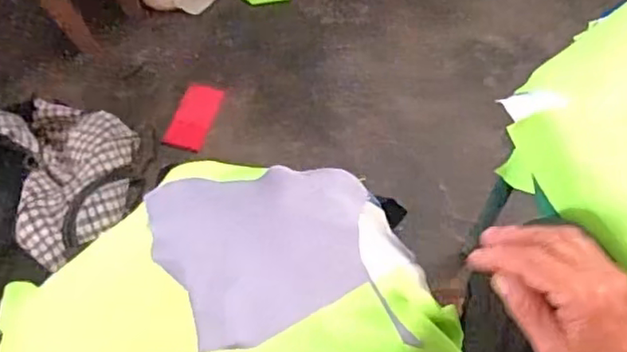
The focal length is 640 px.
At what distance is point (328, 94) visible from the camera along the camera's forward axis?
3.695 feet

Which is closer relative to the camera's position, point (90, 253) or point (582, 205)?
point (582, 205)

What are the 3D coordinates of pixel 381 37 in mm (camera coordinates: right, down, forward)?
(128, -259, 1182)

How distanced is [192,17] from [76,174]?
402 mm

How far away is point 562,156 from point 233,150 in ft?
2.270

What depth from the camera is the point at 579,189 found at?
497 mm

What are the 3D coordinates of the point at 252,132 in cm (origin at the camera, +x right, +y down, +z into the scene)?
(-10.4, -7.5, 111.7)

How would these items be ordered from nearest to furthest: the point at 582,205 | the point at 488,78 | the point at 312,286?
the point at 582,205 < the point at 312,286 < the point at 488,78

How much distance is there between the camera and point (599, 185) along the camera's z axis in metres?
0.489

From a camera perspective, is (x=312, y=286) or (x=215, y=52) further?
(x=215, y=52)

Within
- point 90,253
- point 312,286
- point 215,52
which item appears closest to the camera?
point 312,286

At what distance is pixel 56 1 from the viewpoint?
3.709 feet

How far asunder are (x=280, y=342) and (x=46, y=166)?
0.623 metres

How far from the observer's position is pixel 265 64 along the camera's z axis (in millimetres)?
1169

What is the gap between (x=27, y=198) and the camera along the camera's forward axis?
95.4 cm

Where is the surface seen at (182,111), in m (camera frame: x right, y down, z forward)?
(-0.229, -0.114, 1.160)

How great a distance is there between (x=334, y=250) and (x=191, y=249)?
13.7 cm

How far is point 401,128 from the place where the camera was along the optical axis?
1125 mm

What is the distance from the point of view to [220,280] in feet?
1.970

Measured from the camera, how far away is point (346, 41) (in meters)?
1.150

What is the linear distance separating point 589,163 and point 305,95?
691 millimetres

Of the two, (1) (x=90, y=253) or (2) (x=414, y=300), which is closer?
(2) (x=414, y=300)

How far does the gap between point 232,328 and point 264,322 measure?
0.098 ft
